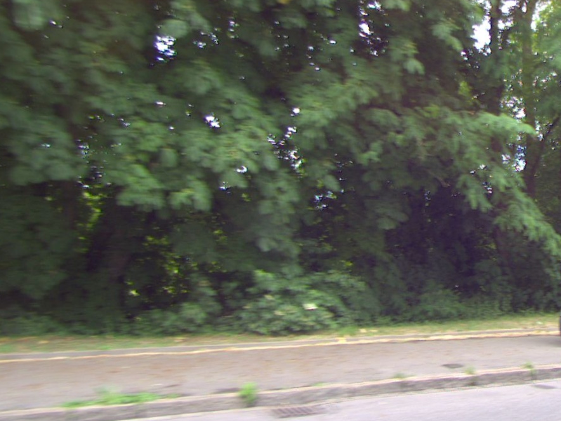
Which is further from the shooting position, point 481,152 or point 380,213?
point 380,213

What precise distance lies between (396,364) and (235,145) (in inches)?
143

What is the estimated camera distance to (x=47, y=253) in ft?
34.0

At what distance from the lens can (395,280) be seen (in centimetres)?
1330

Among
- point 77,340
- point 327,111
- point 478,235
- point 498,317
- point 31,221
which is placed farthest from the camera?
point 478,235

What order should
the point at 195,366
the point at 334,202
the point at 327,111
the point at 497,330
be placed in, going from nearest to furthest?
the point at 195,366, the point at 327,111, the point at 497,330, the point at 334,202

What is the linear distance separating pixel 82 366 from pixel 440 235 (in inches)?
403

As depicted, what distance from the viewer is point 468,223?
562 inches

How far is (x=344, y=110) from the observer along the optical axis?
9.85m

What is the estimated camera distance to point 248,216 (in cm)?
1072

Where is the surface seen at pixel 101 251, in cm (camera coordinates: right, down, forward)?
(-330, 77, 1256)

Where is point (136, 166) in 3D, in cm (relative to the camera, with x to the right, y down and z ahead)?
(-184, -54, 877)

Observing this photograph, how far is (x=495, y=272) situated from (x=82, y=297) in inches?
355

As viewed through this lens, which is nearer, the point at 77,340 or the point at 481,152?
the point at 77,340

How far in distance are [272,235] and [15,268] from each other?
3858mm

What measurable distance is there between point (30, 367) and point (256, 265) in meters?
3.47

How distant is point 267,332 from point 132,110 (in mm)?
3570

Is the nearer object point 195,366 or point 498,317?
point 195,366

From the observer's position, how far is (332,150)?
37.2ft

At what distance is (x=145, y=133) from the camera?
28.9ft

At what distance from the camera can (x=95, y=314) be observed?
1152 cm

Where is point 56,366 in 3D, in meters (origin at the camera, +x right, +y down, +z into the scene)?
(-2.43, 1.68, 7.38)

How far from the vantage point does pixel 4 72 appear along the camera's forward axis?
8.63 m
